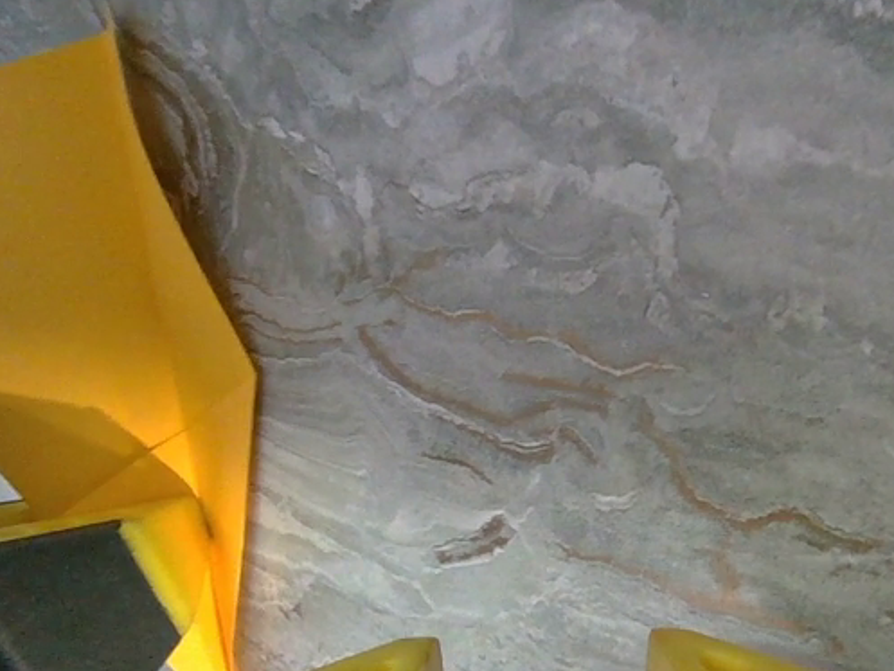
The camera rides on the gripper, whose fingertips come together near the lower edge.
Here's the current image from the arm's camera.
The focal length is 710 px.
<question>How far from the camera would you say the orange-yellow paper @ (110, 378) is?
a) 30.2 centimetres b) 18.9 centimetres c) 48.4 centimetres d) 77.5 centimetres</question>
<answer>b</answer>
<question>lateral delta fingertips to the orange-yellow paper
a) right 11.6 centimetres b) left 11.6 centimetres</question>
<answer>b</answer>
